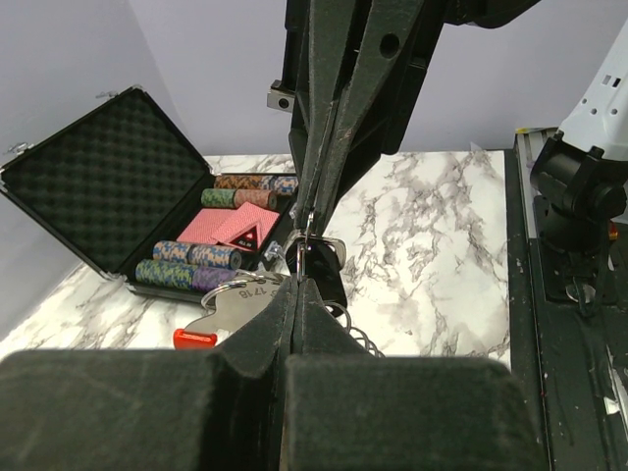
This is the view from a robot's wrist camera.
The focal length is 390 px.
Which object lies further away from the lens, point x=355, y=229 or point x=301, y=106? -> Point x=355, y=229
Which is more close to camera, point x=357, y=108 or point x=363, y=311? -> Point x=357, y=108
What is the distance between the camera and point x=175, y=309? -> 0.559 m
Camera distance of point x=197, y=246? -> 0.584 m
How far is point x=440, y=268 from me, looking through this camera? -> 0.516 m
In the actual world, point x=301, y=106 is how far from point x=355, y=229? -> 0.425 m
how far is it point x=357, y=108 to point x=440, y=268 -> 0.401 m
